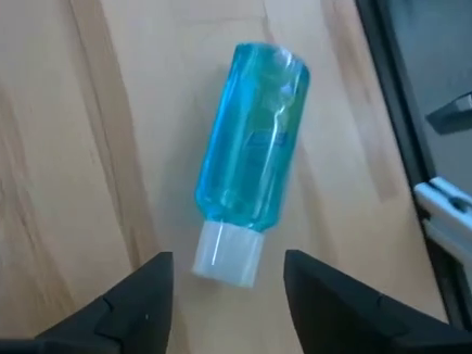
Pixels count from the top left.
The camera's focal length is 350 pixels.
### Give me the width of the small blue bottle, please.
3 centimeters

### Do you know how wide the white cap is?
2 centimeters

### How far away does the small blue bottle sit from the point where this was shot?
12 centimeters

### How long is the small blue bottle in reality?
9 centimeters

